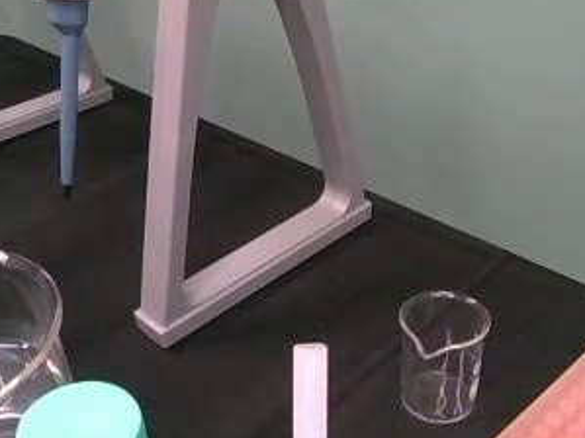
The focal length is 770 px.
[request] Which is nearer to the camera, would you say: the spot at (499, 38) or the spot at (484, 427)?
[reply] The spot at (484, 427).
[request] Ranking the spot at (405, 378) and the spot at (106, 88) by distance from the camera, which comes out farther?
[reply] The spot at (106, 88).
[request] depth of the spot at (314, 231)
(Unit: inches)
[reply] Approximately 18.1 inches.
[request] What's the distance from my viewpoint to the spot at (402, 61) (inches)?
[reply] Approximately 31.4 inches.
